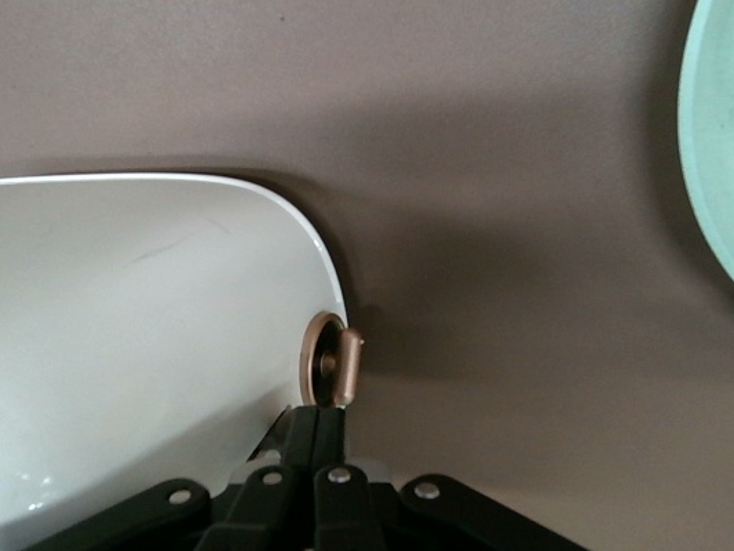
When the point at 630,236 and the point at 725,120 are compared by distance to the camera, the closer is the point at 725,120.
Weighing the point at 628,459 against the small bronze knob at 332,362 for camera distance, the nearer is the small bronze knob at 332,362.
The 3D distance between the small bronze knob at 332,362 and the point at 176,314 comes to 66 mm.
